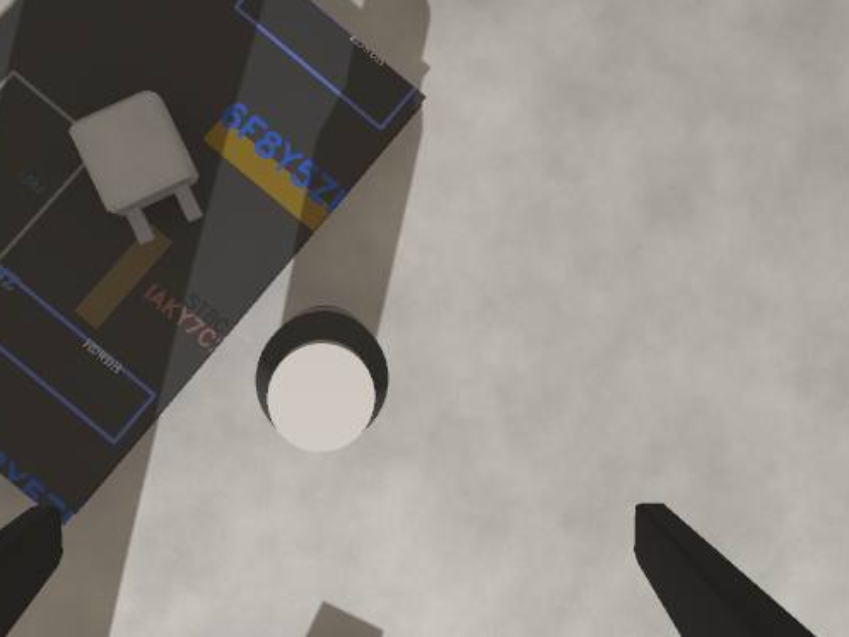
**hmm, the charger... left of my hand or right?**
left

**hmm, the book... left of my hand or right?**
left

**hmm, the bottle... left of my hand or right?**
left

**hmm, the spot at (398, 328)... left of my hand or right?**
right

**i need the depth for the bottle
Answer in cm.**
19.2 cm

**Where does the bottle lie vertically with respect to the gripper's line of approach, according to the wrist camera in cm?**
0.4 cm up

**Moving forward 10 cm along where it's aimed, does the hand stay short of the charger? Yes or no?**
yes

